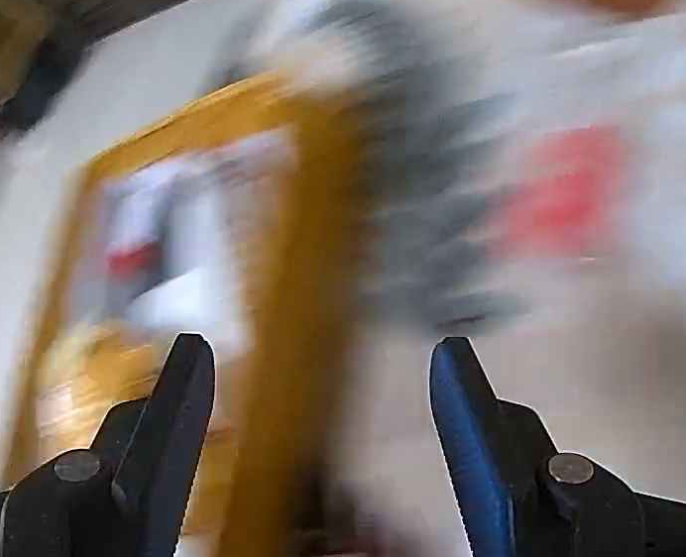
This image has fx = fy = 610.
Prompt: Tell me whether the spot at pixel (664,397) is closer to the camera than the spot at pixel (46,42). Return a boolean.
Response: True

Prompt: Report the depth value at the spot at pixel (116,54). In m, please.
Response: 2.036

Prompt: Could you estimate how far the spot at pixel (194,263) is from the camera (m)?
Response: 0.265

